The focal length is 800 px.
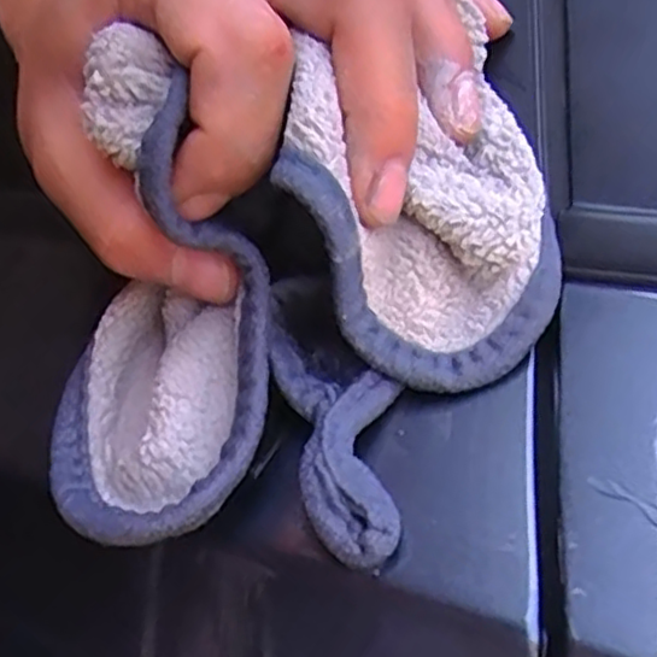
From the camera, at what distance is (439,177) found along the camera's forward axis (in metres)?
0.195

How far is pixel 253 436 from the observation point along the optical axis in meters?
0.181

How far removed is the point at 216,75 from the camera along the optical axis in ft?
0.559

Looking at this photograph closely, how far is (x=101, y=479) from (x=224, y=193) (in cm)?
7.6

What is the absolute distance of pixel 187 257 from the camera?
0.200m

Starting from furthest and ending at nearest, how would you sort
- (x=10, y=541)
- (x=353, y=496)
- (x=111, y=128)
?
(x=10, y=541), (x=111, y=128), (x=353, y=496)

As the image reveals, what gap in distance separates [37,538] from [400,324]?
0.375 meters

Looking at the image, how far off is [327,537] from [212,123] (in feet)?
0.300

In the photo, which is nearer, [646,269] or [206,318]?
[646,269]

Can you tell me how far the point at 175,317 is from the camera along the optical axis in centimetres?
21.9

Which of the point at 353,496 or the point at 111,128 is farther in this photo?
the point at 111,128

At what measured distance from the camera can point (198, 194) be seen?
0.607 feet

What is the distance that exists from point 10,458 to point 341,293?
0.382m

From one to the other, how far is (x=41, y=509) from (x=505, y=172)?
1.294ft

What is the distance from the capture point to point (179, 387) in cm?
19.6

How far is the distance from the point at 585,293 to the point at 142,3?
0.125 metres

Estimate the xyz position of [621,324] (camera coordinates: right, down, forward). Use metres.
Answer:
(0.070, -0.001, 0.189)

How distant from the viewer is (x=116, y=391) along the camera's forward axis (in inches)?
8.51

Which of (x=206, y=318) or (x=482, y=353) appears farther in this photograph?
(x=206, y=318)

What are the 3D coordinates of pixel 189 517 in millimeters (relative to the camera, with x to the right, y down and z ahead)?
(-29, 40, 173)

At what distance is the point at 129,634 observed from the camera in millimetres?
467

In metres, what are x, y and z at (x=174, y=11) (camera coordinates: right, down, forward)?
(-0.034, -0.069, 0.174)

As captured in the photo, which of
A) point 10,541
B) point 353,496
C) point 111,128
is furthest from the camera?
point 10,541
